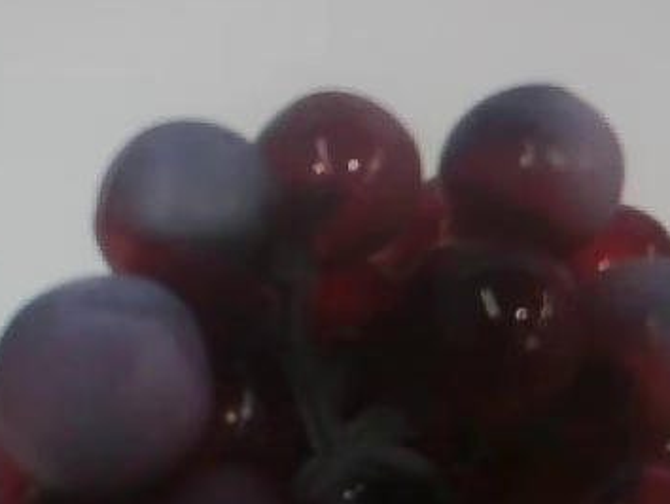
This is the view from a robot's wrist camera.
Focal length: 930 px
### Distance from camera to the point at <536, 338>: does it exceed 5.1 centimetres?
yes

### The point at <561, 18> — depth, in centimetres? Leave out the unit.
48.3

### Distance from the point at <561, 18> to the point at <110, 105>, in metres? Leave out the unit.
0.233

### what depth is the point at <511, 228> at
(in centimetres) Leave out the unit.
9.9

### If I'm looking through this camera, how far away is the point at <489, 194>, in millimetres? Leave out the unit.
99

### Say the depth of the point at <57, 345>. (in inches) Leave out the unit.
2.8

